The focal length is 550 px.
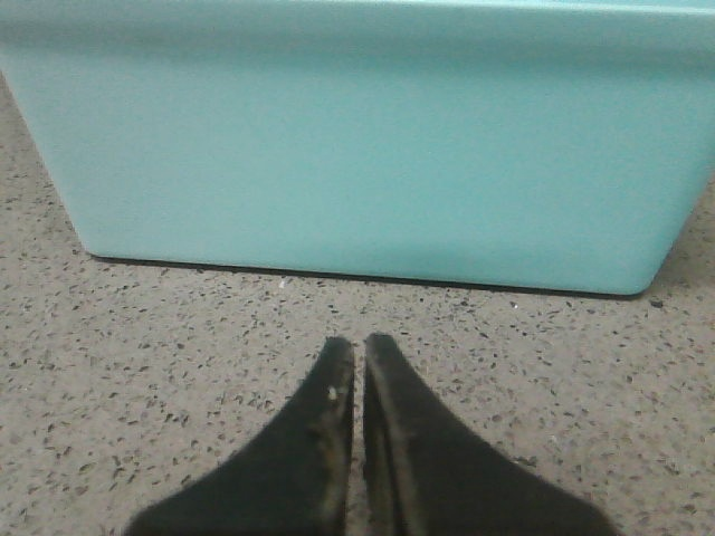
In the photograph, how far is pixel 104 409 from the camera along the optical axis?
160 mm

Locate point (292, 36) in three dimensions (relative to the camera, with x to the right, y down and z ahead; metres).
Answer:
(-0.018, -0.058, 0.154)

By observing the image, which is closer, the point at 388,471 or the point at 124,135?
the point at 388,471

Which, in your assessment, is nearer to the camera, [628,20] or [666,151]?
[628,20]

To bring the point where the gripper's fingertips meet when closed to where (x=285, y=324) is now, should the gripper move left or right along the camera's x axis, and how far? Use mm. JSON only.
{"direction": "left", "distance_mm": 25}

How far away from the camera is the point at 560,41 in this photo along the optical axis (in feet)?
0.484

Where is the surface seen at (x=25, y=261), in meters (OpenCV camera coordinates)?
(-0.127, 0.006, 0.212)

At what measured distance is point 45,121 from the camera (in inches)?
7.02

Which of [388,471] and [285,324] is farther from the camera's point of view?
[285,324]

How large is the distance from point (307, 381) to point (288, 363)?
0.285 ft

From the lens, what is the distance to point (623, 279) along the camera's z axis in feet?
0.640

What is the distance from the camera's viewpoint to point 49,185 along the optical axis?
0.847ft

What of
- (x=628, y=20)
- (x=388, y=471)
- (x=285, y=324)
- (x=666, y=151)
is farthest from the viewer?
(x=285, y=324)

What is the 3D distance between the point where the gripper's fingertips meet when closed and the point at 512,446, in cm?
6.2

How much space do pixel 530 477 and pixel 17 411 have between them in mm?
152

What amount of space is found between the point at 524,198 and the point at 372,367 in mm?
103

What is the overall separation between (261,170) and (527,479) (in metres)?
0.139

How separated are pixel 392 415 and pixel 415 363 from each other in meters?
0.099

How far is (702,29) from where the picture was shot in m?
0.142

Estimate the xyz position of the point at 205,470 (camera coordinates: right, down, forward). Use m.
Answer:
(-0.040, 0.059, 0.145)

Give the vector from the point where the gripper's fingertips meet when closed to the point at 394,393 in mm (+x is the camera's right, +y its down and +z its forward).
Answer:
(6, -10, -30)

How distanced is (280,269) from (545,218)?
0.097 meters

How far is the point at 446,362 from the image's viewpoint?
0.581ft

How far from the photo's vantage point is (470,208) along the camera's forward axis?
0.598 feet

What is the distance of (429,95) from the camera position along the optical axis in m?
0.160

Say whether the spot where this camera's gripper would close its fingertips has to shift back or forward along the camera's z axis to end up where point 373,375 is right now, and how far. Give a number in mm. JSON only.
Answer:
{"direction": "back", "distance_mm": 23}

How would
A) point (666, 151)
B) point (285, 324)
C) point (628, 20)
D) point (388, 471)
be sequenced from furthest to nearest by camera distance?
point (285, 324) > point (666, 151) > point (628, 20) > point (388, 471)
